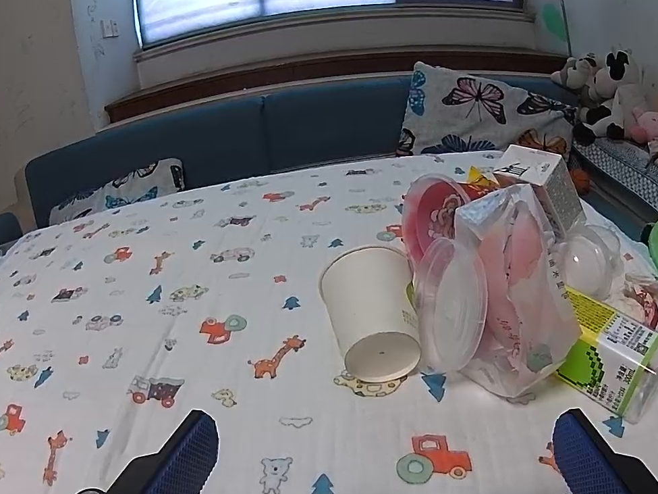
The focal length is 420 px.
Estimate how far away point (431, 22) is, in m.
1.74
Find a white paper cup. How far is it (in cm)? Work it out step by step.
Pixel: (366, 284)
Opposite edges: (361, 247), (378, 382)
Span in pixels = √((378 - 361)² + (382 - 247)²) = 136 px
Actual span ≈ 10.1 cm
Distance = focal length × actual span / span in pixels = 420 × 10.1 / 136 = 31.2 cm
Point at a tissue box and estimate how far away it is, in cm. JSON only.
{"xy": [545, 171], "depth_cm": 35.2}
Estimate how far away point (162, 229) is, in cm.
53.1
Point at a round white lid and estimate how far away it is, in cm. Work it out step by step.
Pixel: (448, 280)
Opposite edges: (447, 239), (456, 371)
Span in pixels = √((456 - 447)² + (371 - 239)²) = 132 px
Actual span ≈ 9.6 cm
Distance = focal length × actual span / span in pixels = 420 × 9.6 / 132 = 30.5 cm
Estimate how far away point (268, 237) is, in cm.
48.0
